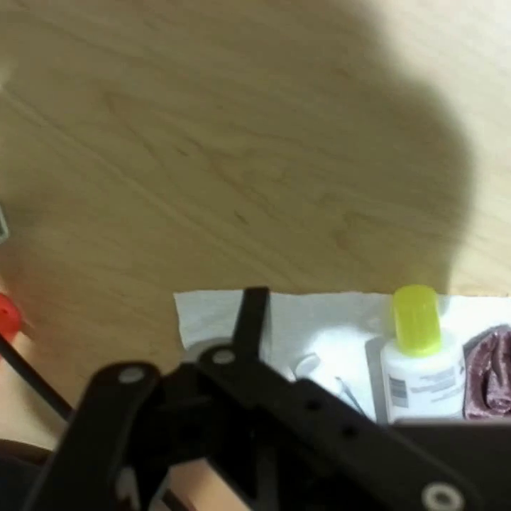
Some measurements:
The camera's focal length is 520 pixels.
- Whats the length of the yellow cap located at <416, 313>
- About 3 cm.
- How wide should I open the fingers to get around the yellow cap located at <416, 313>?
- About 2 cm.
